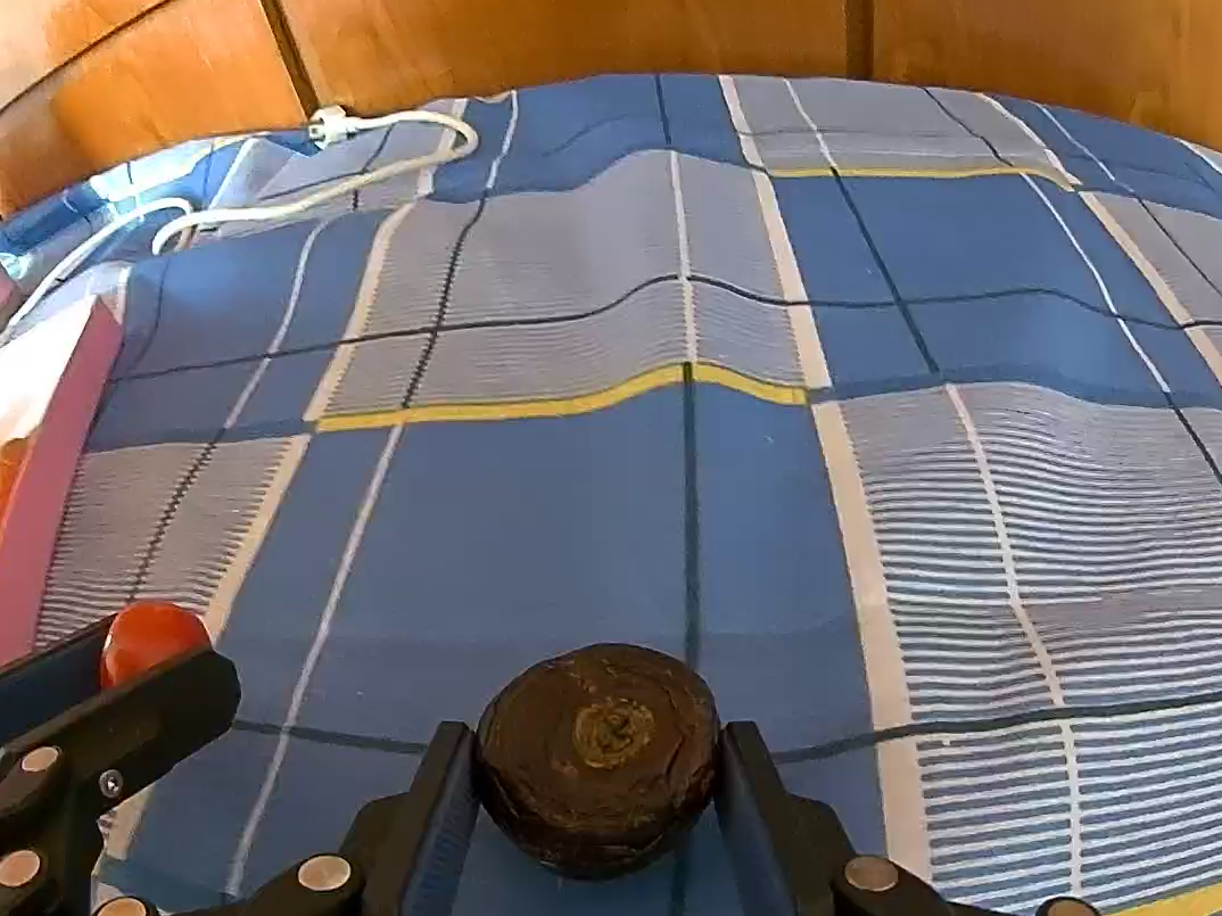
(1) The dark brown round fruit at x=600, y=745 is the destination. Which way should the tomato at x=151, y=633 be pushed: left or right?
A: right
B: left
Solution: A
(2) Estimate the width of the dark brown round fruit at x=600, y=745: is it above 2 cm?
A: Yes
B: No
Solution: A
